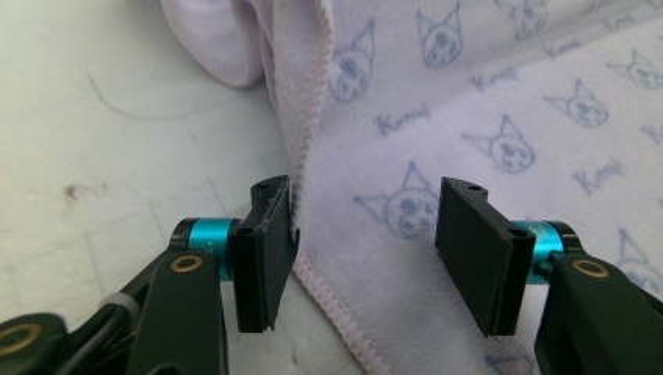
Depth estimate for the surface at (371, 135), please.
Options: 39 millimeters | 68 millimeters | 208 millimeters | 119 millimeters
119 millimeters
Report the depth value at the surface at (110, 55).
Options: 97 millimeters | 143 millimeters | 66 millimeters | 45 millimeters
143 millimeters
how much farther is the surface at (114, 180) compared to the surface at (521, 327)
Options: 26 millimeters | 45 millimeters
26 millimeters
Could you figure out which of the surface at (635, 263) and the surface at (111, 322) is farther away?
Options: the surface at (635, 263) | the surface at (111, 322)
the surface at (635, 263)
